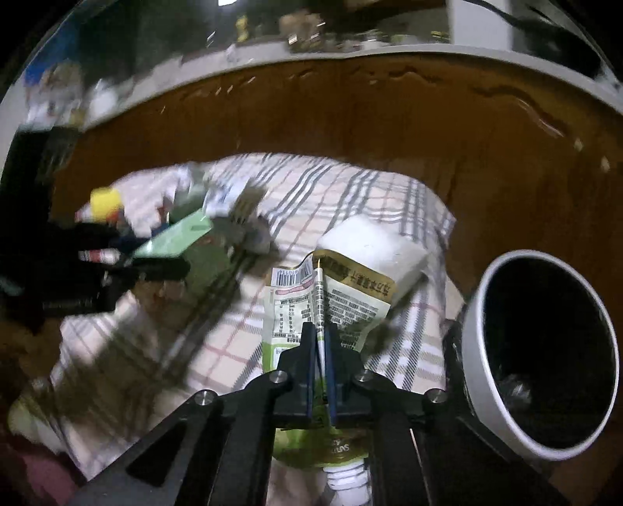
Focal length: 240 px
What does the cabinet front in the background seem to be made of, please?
Brown wood
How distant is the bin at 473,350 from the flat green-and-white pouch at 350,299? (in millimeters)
95 mm
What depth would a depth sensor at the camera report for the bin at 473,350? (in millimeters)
131 mm
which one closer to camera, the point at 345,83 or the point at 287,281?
the point at 287,281
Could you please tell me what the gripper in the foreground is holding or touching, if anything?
It appears to be gripping a green and white printed pouch.
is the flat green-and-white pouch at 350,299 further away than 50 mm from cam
yes
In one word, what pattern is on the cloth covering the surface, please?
Plaid
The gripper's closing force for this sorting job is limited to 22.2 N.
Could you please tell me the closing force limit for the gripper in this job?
22.2 N
